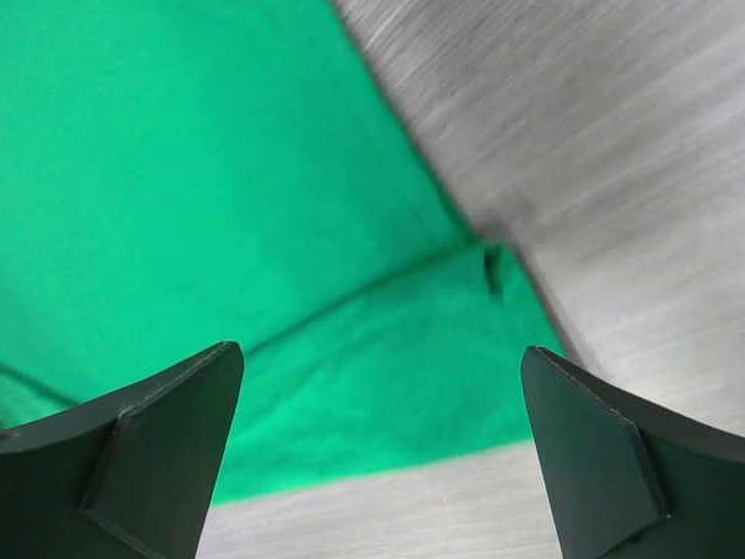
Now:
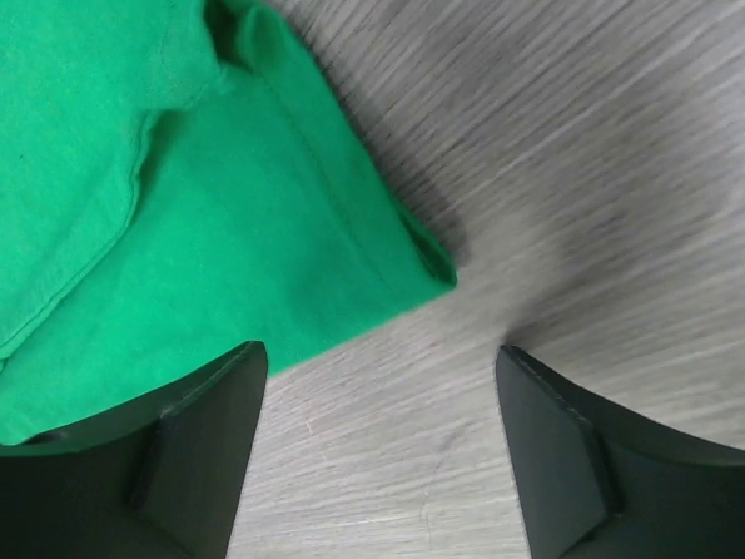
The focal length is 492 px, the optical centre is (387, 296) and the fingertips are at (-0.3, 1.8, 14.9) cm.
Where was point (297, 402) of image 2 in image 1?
[439, 479]
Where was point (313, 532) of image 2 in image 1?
out of view
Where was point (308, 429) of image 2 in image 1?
[443, 499]
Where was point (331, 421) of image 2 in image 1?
[466, 496]
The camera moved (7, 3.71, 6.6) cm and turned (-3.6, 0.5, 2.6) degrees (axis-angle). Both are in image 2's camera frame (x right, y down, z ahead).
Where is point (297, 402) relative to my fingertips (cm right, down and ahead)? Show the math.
Same point in image 1: (439, 479)
Lens distortion: small
Without the rotation = (439, 479) rotated by (3.6, -0.5, -2.6) degrees = (441, 442)
Shift in x = 441 - 297 = 144 px
Pixels from centre = 441 - 387 = 54 px
Depth = (focal length · move right - pixels from centre · move ahead) / shift = (492 · 7 - 54 · 6.6) / 144 = (3444 - 356.4) / 144 = 3087.6 / 144 = 21.4 cm
Right of the camera = (x - centre x) · depth / focal length = (297 - 387) · 21.4 / 492 = -3.9 cm
Down from the camera = (y - centre y) · depth / focal length = (402 - 296) · 21.4 / 492 = 4.6 cm
Offset = (right, down, depth) - fingertips = (-3.9, 4.6, 21.4) - (-0.3, 1.8, 14.9) = (-3.6, 2.8, 6.5) cm
Would the fingertips close on that exact spot? no
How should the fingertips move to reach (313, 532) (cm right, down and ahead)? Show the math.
Same point in image 1: out of view, so can't triangulate
Depth by eye ≈ 27.1 cm
Right of the camera = (x - centre x) · depth / focal length = (313 - 387) · 27.1 / 492 = -4.1 cm
Down from the camera = (y - centre y) · depth / focal length = (532 - 296) · 27.1 / 492 = 13.0 cm
Offset = (right, down, depth) - fingertips = (-4.1, 13.0, 27.1) - (-0.3, 1.8, 14.9) = (-3.8, 11.2, 12.2) cm
Would the fingertips close on that exact spot? no
